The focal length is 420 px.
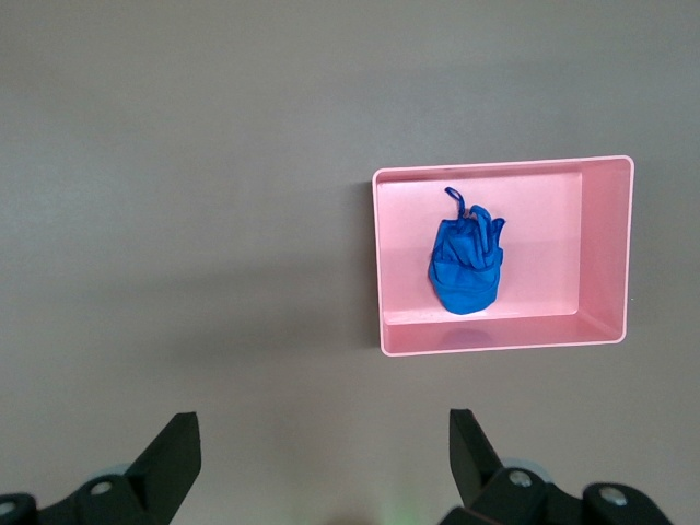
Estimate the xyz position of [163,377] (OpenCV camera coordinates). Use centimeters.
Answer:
(-30.0, 18.1, 66.8)

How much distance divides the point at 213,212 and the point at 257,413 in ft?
1.068

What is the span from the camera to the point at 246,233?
0.628 m

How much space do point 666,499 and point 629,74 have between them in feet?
2.235

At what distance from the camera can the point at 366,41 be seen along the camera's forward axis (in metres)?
0.582

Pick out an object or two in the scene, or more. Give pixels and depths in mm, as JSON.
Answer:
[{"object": "trash", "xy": [464, 263], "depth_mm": 608}, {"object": "pink bin", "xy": [607, 252], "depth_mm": 566}]

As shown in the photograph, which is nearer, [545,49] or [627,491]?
[627,491]

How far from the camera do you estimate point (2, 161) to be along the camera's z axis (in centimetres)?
61.2

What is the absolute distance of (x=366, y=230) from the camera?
0.627 meters

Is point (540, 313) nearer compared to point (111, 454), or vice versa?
point (540, 313)

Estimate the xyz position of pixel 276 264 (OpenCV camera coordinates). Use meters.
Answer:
(-0.115, 0.000, 0.636)

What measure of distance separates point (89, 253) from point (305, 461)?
471 mm

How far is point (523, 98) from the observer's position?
594 millimetres

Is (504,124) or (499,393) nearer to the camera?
(504,124)

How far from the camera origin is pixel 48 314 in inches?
25.62

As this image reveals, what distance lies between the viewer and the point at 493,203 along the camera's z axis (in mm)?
619

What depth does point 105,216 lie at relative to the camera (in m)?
0.625

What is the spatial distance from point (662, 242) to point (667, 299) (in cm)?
9.0
